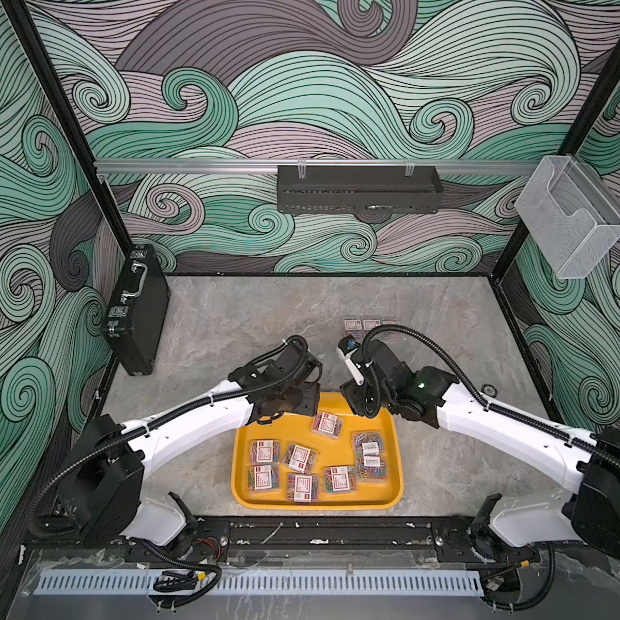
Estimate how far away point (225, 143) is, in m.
0.95
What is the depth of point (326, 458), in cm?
84.5
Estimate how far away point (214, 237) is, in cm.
117.4
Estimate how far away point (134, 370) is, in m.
0.96
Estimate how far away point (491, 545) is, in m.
0.64
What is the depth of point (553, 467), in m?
0.45
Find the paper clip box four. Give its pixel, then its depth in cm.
(263, 452), 84.0 cm
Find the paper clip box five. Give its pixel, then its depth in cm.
(298, 458), 83.0 cm
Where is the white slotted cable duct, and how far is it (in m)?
(255, 583), 0.707 m
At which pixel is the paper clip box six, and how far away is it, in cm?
(260, 477), 80.7 cm
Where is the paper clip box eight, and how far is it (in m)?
(341, 479), 0.804 m
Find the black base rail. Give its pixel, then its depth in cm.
(219, 542), 74.1 cm
